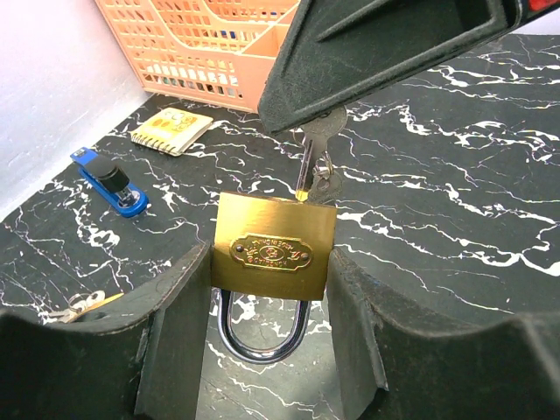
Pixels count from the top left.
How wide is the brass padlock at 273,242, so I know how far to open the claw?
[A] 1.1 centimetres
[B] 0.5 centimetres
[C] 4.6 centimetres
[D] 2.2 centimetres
C
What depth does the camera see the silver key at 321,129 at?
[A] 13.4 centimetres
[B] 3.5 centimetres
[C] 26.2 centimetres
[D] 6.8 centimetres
A
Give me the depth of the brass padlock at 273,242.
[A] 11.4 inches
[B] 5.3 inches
B
